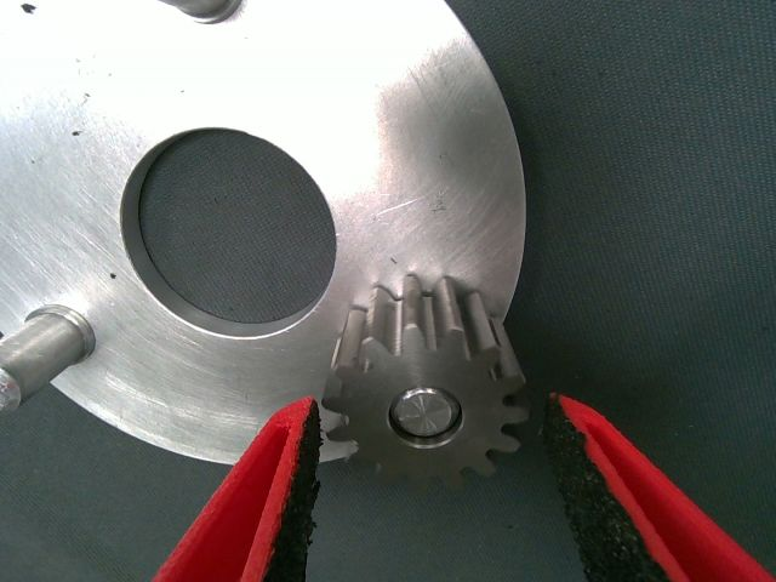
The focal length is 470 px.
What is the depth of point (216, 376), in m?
0.122
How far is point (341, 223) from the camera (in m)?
0.106
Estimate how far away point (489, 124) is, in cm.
9.7
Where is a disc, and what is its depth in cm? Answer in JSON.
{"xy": [400, 146], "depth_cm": 9.8}
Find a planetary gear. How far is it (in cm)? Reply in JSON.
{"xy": [426, 382], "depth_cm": 8.9}
